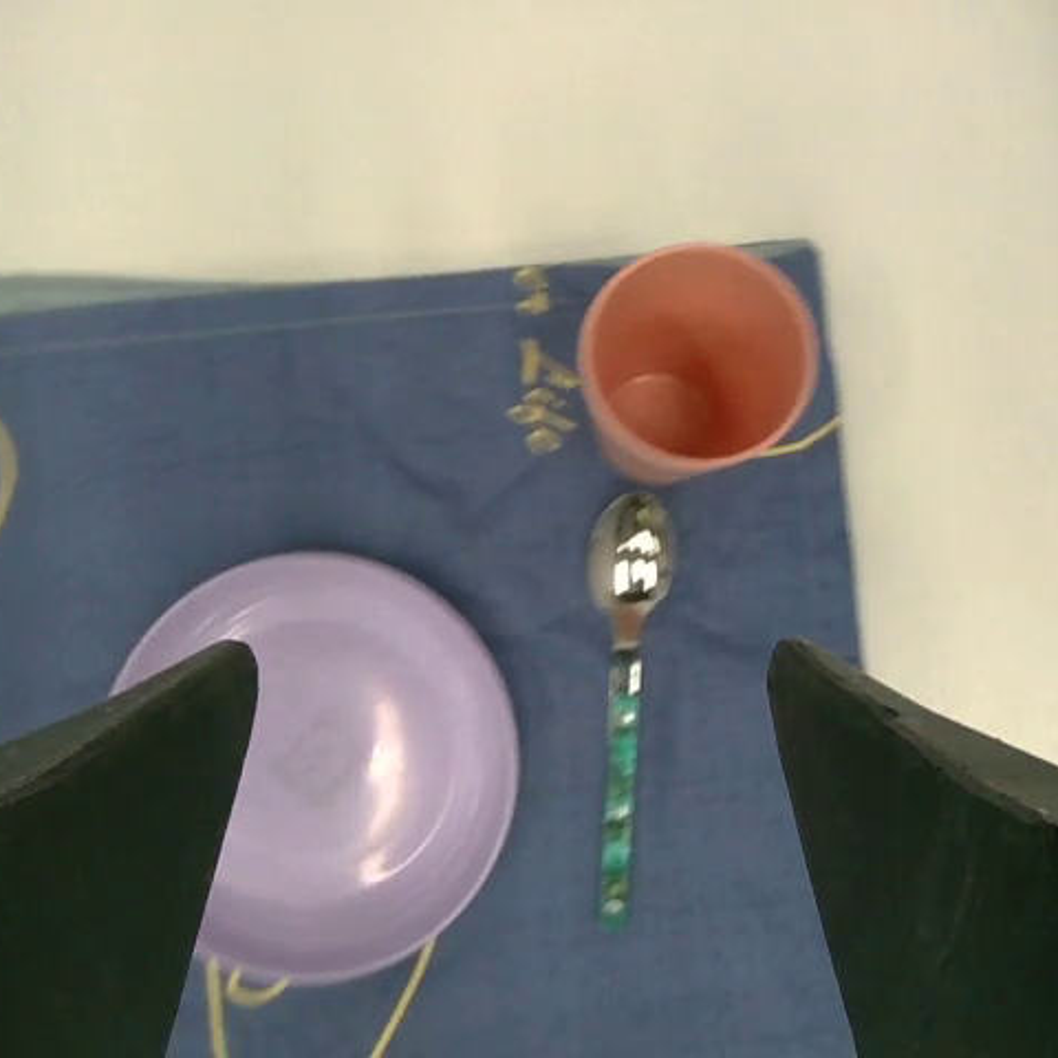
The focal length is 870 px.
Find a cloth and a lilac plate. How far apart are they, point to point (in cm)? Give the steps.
Cloth: pixel (391, 419), depth ≈ 45.2 cm
Lilac plate: pixel (378, 792), depth ≈ 43.1 cm
Gap in the image plane ≈ 18.9 cm
Depth gap = 45.2 - 43.1 = 2.1 cm
Total distance = √(gap in the image plane² + depth gap²) = √(18.9² + 2.1²) = 19.0 cm
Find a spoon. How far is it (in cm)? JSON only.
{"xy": [631, 541], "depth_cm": 42.0}
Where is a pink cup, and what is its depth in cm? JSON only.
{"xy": [699, 347], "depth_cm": 40.8}
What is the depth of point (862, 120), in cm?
47.3
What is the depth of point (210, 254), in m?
0.47
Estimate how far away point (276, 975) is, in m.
0.40
